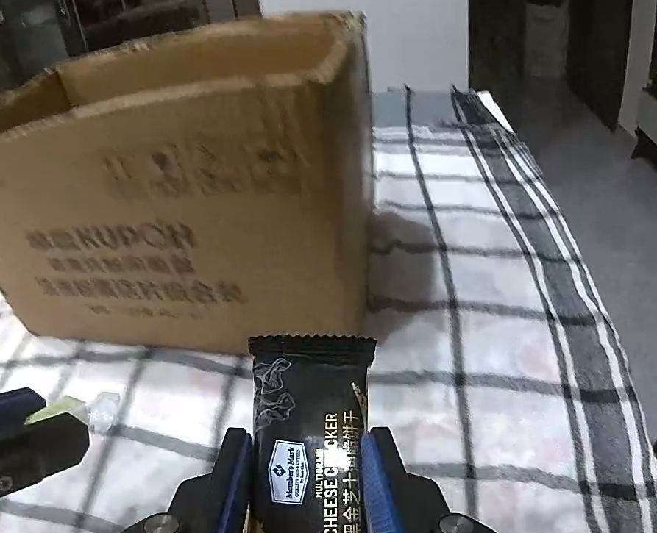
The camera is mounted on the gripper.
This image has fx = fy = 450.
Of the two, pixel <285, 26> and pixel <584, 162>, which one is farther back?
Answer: pixel <584, 162>
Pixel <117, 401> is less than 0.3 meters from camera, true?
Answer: yes
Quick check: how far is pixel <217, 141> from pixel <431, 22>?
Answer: 1.25 meters
